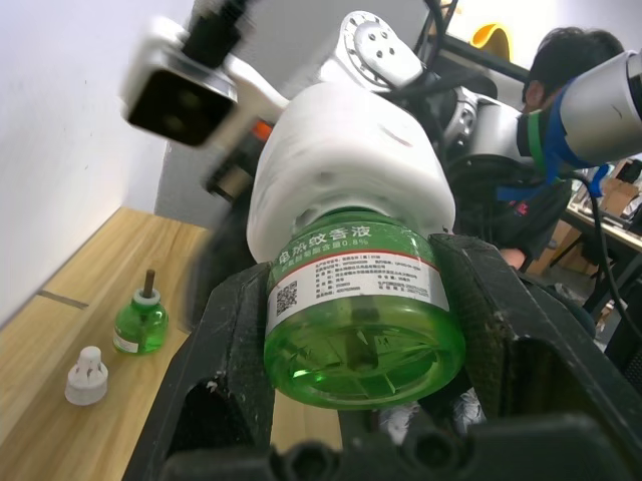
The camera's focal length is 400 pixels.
Input: Measure the straight-line distance from the point at <424, 324> to the point at <473, 305>. (Unit: centimeters) Answer in JSON.
Output: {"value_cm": 0.9}
Input: Please report the distance between the lens and the point at <63, 117>. (Unit: centimeters) Answer in JSON.
Output: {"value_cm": 32.1}
Input: How far back from the lens is the point at <424, 324>? (Unit: centimeters) Answer in JSON.
Output: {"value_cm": 7.3}
Input: Say whether the point at <202, 48> is located less than 25 cm from the camera that shot this. Answer in JSON.
Output: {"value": true}
